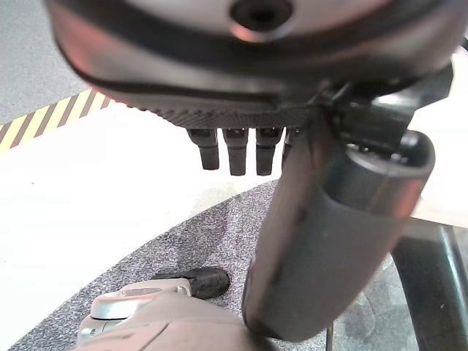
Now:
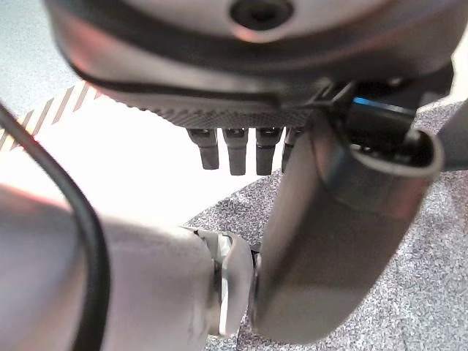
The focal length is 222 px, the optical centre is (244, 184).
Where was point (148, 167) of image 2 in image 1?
[93, 205]
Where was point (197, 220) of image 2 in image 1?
[139, 252]
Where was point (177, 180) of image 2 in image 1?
[121, 217]
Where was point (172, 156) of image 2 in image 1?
[117, 196]
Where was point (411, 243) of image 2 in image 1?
hidden
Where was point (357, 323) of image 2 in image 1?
hidden
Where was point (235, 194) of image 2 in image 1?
[173, 228]
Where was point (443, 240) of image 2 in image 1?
hidden
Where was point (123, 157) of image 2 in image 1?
[67, 196]
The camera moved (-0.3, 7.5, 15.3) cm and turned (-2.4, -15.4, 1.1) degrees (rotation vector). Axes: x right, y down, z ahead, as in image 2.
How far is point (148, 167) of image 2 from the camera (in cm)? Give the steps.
Match in image 1: (93, 205)
Lens distortion: small
Without the rotation = (93, 205) rotated by (2.4, 15.4, -1.1) degrees = (169, 196)
Parallax in y = 196 - 167 = 29 px
Pixels from centre = 196 - 184 = 12 px
Depth = (focal length * move down - pixels from centre * move ahead) / parallax = (222 * 7.5 - 12 * 15.3) / 29 = (1665 - 183.6) / 29 = 1481.4 / 29 = 51.1 cm
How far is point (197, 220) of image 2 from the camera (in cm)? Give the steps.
Match in image 1: (139, 252)
Lens distortion: small
Without the rotation = (139, 252) rotated by (2.4, 15.4, -1.1) degrees = (207, 238)
Parallax in y = 238 - 220 = 18 px
Pixels from centre = 238 - 184 = 54 px
Depth = (focal length * move down - pixels from centre * move ahead) / parallax = (222 * 7.5 - 54 * 15.3) / 18 = (1665 - 826.2) / 18 = 838.8 / 18 = 46.6 cm
